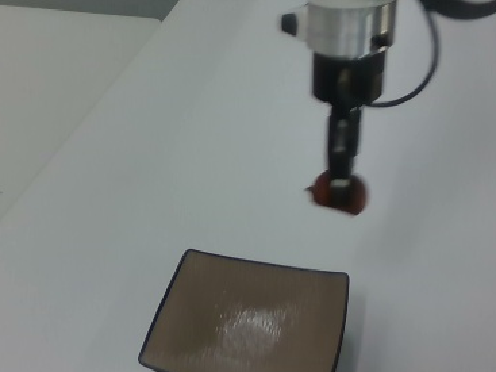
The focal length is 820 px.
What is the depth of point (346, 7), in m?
0.799
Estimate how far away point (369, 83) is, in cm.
84.3
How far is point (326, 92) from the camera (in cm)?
85.6
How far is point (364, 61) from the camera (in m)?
0.852
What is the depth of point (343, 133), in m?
0.858
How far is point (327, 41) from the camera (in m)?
0.823
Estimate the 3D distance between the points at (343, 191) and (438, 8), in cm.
25.0
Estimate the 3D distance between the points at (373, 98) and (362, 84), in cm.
2.3
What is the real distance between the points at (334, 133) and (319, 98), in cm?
4.0
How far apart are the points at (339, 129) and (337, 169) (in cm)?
5.1
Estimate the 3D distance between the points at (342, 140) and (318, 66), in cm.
8.0
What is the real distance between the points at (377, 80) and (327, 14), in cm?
9.2
